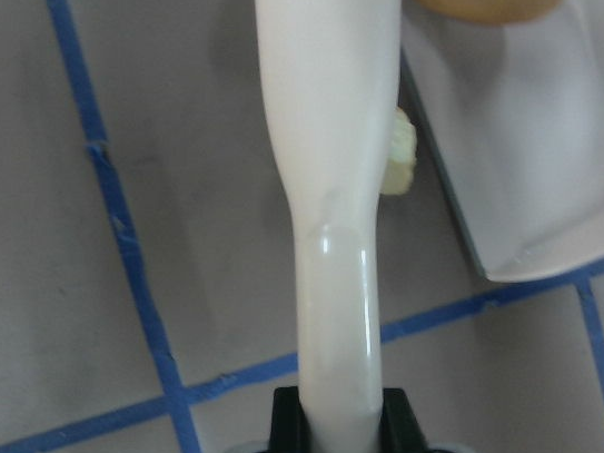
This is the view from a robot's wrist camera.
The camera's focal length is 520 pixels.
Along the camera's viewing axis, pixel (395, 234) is 11.1 inches out.
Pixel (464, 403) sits 11.2 inches from the camera.
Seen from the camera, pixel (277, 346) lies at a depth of 10.6 inches.
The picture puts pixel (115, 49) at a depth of 10.2 inches.
